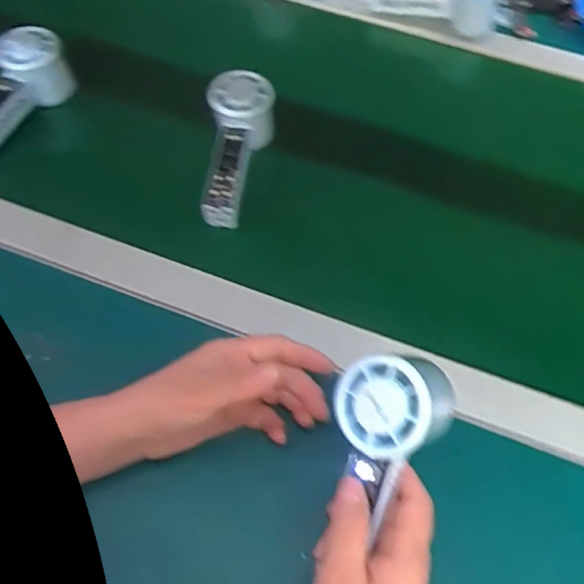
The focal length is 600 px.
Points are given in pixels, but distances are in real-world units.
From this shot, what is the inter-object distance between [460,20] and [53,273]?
533mm

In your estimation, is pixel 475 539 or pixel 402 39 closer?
pixel 475 539

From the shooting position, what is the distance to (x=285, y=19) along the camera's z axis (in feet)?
2.496

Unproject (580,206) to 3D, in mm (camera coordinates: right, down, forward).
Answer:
(299, -89, 593)

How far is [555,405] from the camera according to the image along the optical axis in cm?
45.6

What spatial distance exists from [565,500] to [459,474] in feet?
0.253

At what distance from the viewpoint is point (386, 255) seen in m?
0.674

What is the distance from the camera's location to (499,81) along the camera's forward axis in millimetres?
728

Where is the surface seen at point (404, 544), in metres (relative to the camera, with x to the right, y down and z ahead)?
(0.065, 0.144, 0.346)

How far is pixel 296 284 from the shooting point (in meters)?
0.722

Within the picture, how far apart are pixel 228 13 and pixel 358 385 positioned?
0.612 meters

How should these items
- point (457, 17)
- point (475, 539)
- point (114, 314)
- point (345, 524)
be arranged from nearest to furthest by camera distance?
point (345, 524) → point (475, 539) → point (114, 314) → point (457, 17)

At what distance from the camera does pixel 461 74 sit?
739mm

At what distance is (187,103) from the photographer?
718 mm

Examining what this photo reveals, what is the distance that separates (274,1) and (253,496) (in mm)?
602

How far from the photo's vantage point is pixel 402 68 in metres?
0.763

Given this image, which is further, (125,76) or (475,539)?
(125,76)

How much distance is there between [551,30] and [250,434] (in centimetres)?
60.4

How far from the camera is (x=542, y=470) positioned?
17.23 inches

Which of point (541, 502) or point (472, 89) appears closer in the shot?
point (541, 502)

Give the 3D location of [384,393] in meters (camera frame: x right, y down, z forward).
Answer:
(0.054, 0.058, 0.344)

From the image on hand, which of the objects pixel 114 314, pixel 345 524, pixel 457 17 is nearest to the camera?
pixel 345 524

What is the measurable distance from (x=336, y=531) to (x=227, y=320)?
0.219 metres
